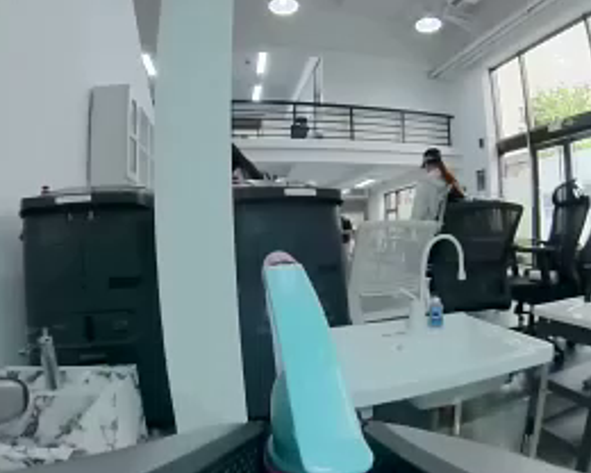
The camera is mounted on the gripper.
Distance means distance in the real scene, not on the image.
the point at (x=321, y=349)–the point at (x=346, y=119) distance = 7.2 m
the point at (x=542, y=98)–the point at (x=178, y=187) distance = 6.8 m
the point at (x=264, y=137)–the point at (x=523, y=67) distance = 5.3 m
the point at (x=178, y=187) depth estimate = 0.9 m
